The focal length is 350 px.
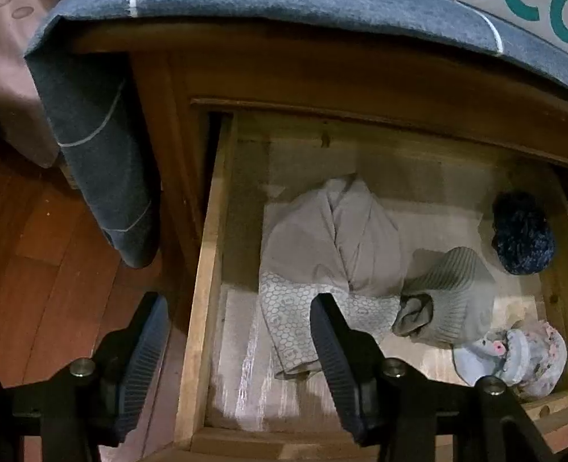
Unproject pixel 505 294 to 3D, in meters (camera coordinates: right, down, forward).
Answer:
(0.235, 0.071, 0.311)

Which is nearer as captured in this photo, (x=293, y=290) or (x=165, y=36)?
(x=165, y=36)

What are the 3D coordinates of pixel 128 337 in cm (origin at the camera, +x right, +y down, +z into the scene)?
(-4.2, 3.0, 8.6)

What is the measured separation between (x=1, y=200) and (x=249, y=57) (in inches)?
28.31

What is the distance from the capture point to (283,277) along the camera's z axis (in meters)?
0.272

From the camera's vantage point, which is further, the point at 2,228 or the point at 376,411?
the point at 2,228

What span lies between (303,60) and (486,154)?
0.325 meters

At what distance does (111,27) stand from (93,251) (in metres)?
0.535

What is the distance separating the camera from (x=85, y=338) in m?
0.485

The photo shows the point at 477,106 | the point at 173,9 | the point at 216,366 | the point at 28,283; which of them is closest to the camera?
the point at 173,9

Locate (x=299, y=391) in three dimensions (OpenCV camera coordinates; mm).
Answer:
(15, 125, 255)

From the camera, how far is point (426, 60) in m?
0.118

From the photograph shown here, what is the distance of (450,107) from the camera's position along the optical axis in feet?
0.583

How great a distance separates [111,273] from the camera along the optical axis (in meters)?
0.546

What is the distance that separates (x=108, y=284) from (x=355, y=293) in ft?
1.446

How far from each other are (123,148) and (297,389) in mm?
220

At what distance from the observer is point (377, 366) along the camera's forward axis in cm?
8.2

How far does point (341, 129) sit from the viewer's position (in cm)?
35.0

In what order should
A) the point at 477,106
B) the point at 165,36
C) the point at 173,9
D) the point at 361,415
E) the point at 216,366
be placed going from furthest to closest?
1. the point at 216,366
2. the point at 477,106
3. the point at 165,36
4. the point at 173,9
5. the point at 361,415

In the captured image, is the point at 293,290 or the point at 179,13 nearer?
the point at 179,13

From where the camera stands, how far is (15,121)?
491 millimetres

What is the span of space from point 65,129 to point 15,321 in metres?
0.524

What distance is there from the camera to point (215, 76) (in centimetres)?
17.2
